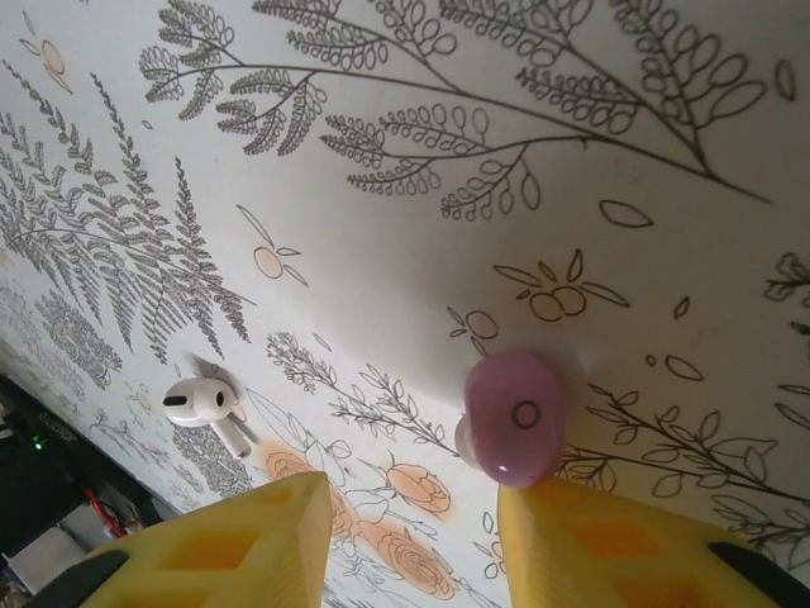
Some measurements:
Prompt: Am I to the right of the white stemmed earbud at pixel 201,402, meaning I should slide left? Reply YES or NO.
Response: YES

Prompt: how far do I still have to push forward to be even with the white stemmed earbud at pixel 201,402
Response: Estimated 53 mm.

